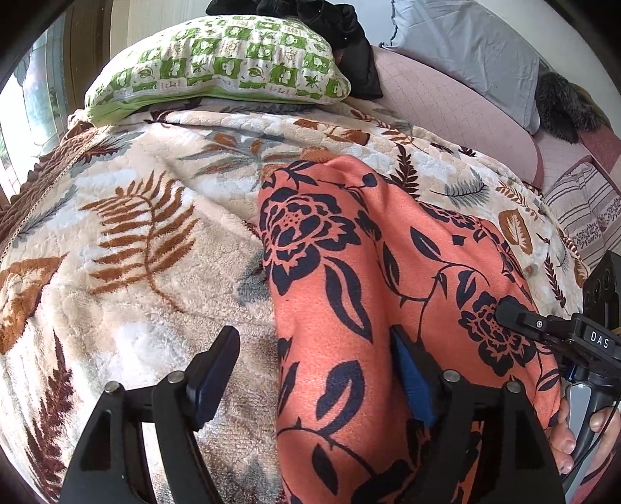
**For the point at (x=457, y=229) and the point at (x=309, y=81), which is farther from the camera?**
The point at (x=309, y=81)

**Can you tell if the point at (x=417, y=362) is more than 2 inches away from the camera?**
Yes

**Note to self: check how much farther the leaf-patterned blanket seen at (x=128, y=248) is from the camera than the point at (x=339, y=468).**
3.6 inches

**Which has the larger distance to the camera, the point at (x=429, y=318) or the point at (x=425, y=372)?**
The point at (x=429, y=318)

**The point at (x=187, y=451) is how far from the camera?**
1.6 inches

